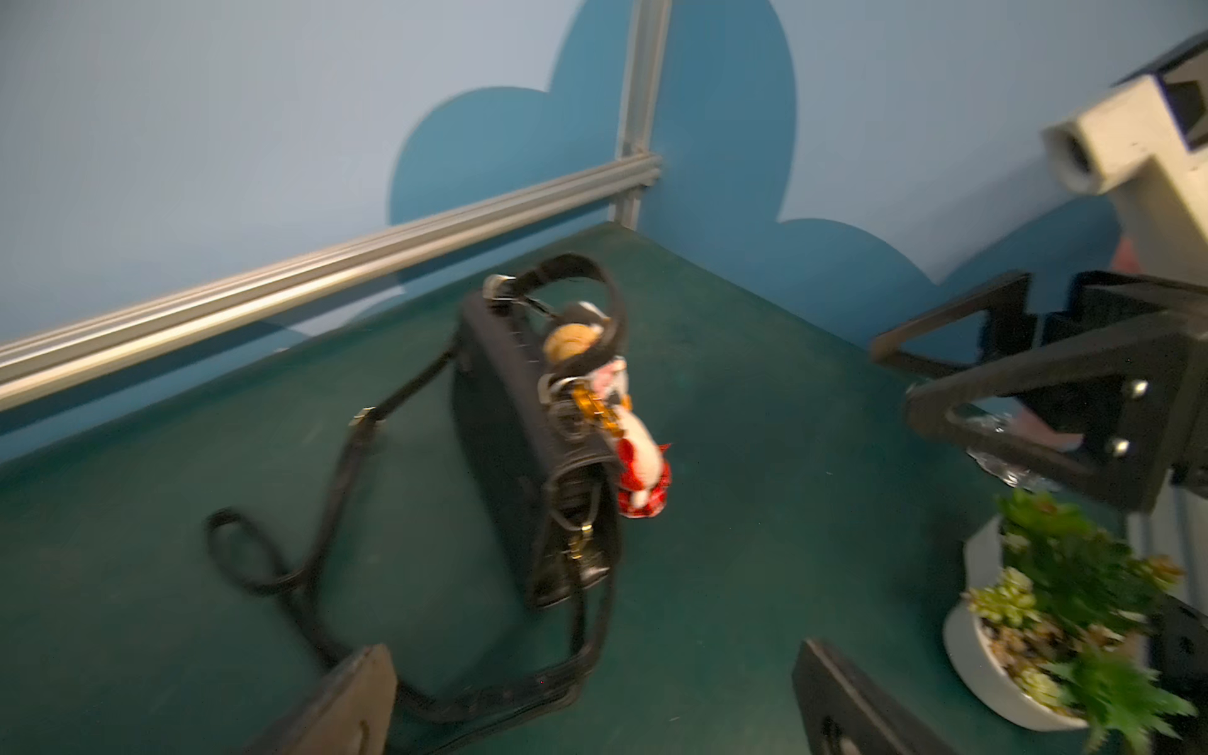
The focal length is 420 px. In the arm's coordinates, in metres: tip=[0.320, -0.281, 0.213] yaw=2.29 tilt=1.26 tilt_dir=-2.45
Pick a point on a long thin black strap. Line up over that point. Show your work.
Long thin black strap: pixel (543, 693)
Spot straight below the gripper: below the picture
Offset right in the picture ≈ -0.014 m
Offset up in the picture ≈ 0.028 m
Picture right, in the arm's axes = (cos(yaw), sin(yaw)) = (cos(2.29), sin(2.29)) = (-0.659, 0.752)
Picture up, in the arm's axes = (-sin(yaw), cos(yaw)) = (-0.752, -0.659)
Move = offset right * picture right + offset up * picture up = -0.014 * (-0.659, 0.752) + 0.028 * (-0.752, -0.659) = (-0.012, -0.029) m
New position = tip + move = (0.320, -0.281) + (-0.012, -0.029) = (0.308, -0.310) m
Length of the move = sqrt((-0.012)^2 + (-0.029)^2) = 0.031 m
Lined up to begin with (within 0.02 m)? 0.031 >= 0.02, so no
